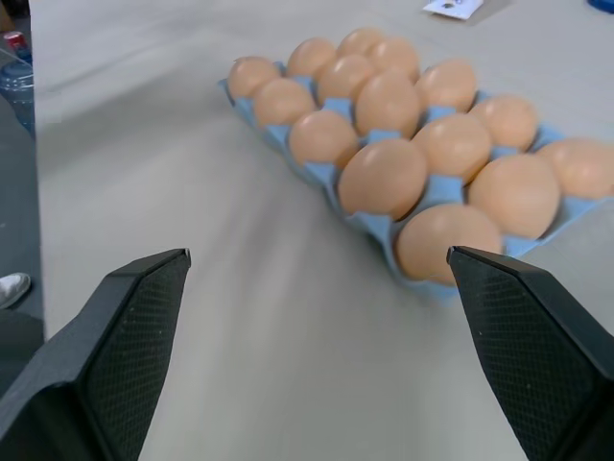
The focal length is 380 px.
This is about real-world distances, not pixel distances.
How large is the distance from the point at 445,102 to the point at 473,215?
0.348 ft

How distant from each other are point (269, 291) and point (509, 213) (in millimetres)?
123

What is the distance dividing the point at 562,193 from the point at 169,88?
0.309 meters

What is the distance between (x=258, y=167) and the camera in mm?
264

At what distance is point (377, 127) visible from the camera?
0.225 m

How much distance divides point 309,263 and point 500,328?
134 mm

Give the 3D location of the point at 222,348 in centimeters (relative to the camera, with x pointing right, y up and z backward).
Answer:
(-3.7, -5.5, -17.7)

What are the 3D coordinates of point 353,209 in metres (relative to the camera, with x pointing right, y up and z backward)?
(0.026, 0.011, -0.194)

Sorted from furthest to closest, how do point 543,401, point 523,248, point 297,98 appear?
point 297,98 → point 523,248 → point 543,401

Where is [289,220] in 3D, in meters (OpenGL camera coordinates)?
(-0.008, 0.006, -0.231)

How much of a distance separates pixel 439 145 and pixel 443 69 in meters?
0.076

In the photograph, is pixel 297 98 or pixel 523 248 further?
pixel 297 98

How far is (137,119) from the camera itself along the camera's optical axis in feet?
1.004

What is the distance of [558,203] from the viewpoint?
0.187m

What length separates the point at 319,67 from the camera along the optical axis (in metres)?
0.273

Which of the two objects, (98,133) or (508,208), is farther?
(98,133)

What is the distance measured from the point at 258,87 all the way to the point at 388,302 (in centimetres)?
17.4

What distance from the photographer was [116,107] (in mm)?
321

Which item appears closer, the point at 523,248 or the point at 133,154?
the point at 523,248

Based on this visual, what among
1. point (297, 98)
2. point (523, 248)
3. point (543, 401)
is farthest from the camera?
point (297, 98)

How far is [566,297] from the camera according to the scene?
0.068 m

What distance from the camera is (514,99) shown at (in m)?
0.214

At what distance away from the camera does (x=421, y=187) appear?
189 millimetres
